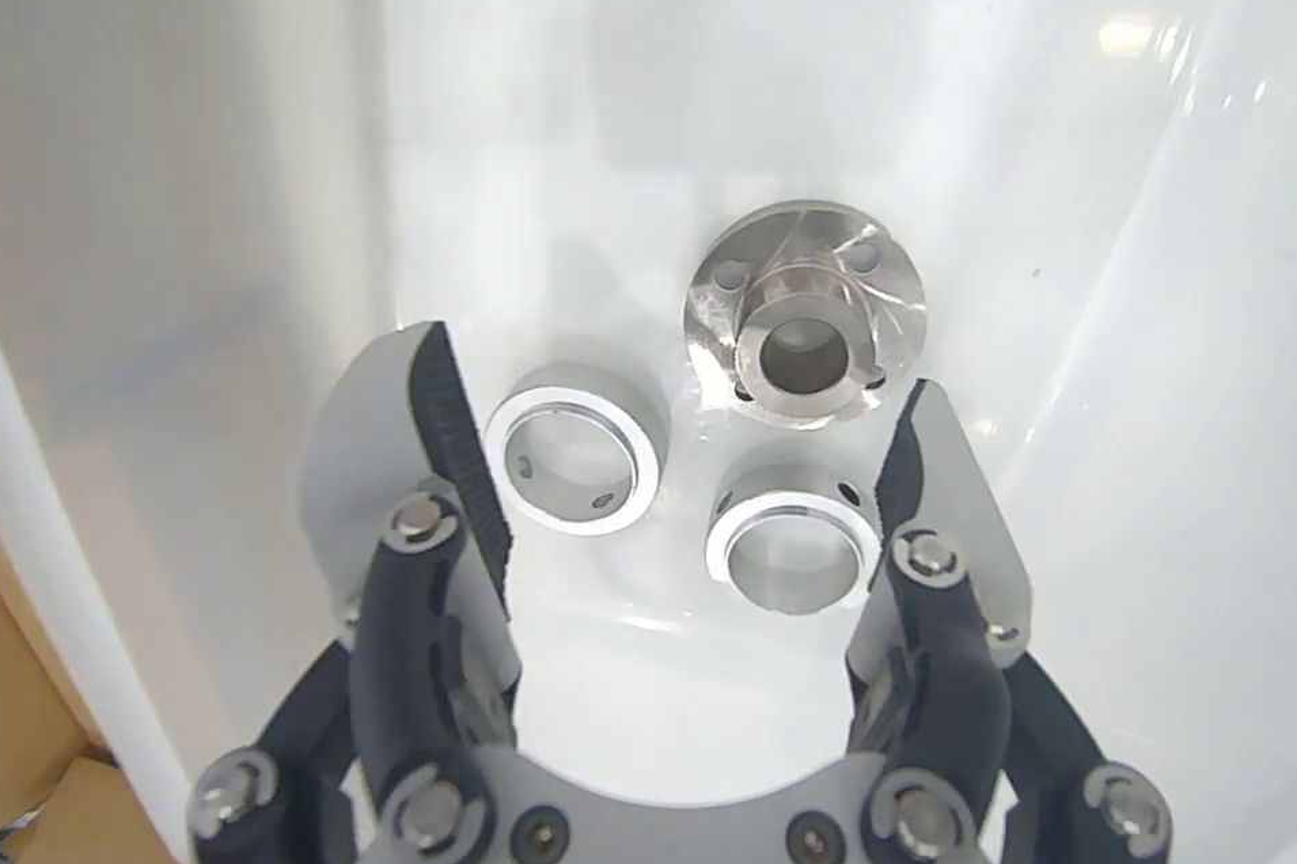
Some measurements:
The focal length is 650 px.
For the round metal flange @ column 803, row 304, the width is 2.1 inches.
In this image, the depth of the round metal flange @ column 803, row 304 is roughly 5.2 inches.
